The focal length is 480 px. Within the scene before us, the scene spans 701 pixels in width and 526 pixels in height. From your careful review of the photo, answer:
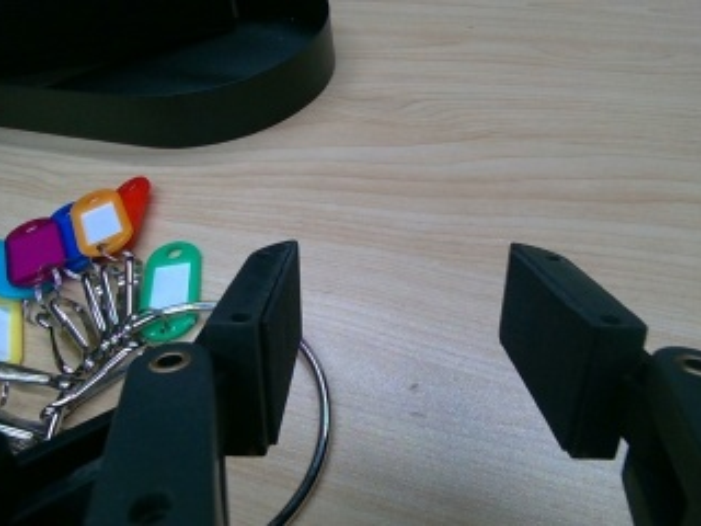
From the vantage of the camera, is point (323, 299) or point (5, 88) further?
point (5, 88)

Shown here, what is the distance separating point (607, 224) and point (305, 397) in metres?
0.134

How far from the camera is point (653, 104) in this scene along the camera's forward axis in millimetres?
233

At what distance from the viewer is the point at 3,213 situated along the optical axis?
22.5 cm

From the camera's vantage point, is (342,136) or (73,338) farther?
(342,136)

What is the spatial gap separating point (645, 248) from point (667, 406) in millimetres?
137

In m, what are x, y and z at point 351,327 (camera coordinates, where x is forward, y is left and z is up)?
(0.167, -0.001, -0.023)

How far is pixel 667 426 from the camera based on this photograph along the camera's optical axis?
6.0 cm

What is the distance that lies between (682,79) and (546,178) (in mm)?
114

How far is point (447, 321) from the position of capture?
0.164m

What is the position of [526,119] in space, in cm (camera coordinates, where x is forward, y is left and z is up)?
(23.5, -8.8, 7.2)

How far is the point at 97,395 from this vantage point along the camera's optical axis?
159 millimetres

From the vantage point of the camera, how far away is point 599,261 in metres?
0.174

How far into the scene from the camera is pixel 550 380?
0.272 ft

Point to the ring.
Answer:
(318, 404)

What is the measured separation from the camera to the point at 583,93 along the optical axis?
0.245 m

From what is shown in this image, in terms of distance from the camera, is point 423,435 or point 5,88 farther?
point 5,88

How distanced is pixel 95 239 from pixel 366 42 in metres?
0.205
